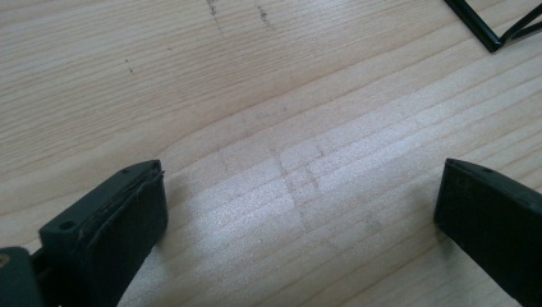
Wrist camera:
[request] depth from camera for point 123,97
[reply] about 118 mm
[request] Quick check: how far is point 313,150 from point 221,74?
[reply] about 52 mm
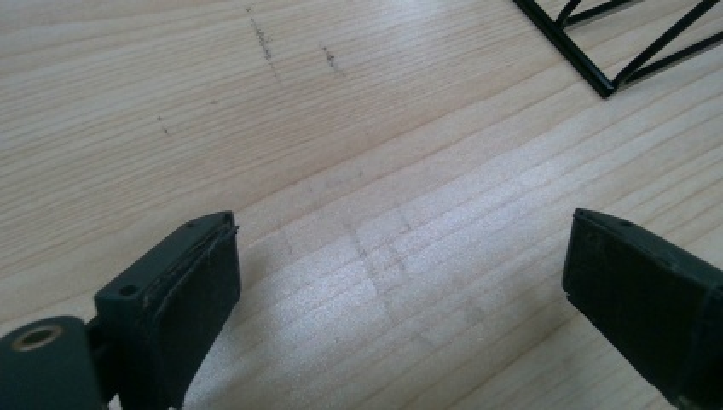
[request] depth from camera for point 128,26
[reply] about 146 mm
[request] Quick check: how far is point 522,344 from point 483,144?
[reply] about 65 mm
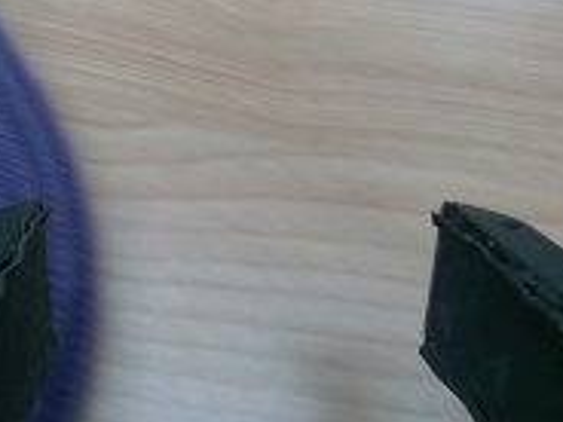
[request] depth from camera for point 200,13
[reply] about 168 mm
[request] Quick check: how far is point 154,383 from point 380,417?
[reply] about 43 mm
